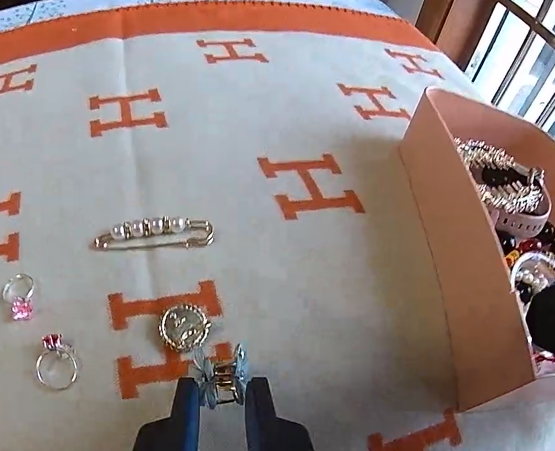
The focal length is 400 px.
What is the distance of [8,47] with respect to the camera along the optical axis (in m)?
0.267

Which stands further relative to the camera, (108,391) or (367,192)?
(367,192)

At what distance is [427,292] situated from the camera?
182 mm

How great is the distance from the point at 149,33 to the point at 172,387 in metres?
0.281

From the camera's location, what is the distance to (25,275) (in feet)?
0.479

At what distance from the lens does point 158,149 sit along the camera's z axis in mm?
206

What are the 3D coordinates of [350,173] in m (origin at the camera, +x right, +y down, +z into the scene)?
(0.041, -0.030, 0.221)

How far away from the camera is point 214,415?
0.424 feet

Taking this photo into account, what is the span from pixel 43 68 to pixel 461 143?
0.978 feet

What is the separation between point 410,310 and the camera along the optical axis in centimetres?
17.4

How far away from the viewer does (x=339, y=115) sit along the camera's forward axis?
0.255 m

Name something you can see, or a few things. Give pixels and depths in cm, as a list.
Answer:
- blue flower brooch (225, 371): 13.7 cm

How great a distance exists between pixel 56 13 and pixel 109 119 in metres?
0.221

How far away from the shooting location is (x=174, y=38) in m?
0.289

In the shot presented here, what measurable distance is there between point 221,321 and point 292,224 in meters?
0.061

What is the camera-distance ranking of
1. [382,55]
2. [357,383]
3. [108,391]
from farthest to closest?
[382,55] > [357,383] > [108,391]

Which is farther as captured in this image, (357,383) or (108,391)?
(357,383)

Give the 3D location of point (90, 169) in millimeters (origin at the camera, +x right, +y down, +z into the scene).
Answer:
(-96, -32, 190)
